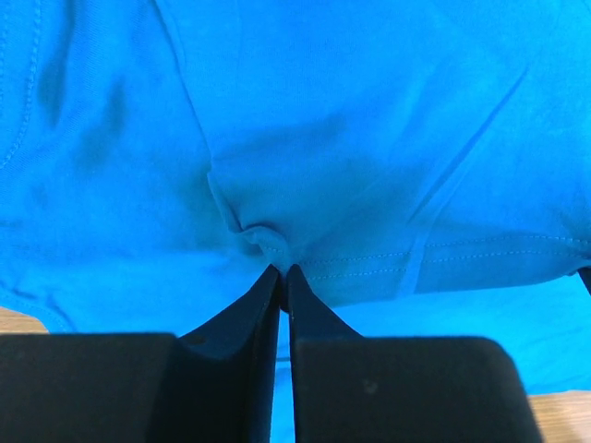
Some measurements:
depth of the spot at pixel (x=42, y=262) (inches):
5.8
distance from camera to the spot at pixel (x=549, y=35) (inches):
5.6
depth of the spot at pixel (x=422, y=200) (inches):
6.6
